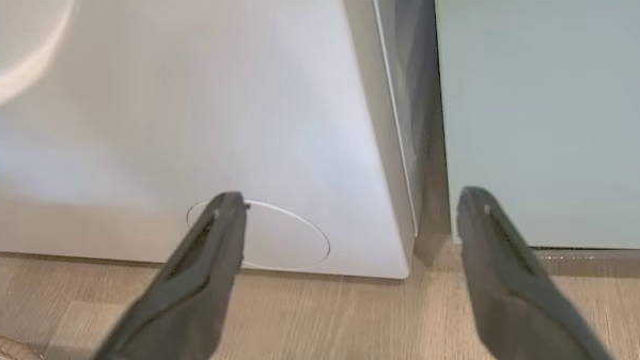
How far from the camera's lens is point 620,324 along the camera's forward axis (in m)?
0.40

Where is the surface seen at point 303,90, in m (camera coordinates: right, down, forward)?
(-0.008, -0.045, 0.257)

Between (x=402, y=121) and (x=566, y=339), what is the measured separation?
0.24 m

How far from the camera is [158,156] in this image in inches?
13.28

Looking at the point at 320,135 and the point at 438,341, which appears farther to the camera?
the point at 438,341

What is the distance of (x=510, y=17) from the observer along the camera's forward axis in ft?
0.67

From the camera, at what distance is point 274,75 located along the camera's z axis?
25.1 centimetres

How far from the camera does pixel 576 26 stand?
0.667 feet

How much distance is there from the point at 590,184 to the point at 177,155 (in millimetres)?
246

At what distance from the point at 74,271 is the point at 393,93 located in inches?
16.51

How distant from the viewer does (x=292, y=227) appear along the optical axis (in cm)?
38.5

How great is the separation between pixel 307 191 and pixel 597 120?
17.5 cm

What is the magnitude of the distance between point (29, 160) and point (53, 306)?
0.21 metres

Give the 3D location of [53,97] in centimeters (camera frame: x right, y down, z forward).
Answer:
(-15.3, -4.8, 30.4)

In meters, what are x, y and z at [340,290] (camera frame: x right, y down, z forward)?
(0.018, 0.095, 0.468)

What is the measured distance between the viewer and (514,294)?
8.1 cm

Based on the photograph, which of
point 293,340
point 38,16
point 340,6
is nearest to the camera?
point 340,6

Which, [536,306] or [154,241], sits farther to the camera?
[154,241]

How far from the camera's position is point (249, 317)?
1.558ft

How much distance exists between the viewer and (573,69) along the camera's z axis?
0.22 meters

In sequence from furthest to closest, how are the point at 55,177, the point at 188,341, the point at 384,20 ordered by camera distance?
the point at 55,177 → the point at 384,20 → the point at 188,341

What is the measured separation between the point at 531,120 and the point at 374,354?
25.0 centimetres

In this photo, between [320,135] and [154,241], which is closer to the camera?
[320,135]
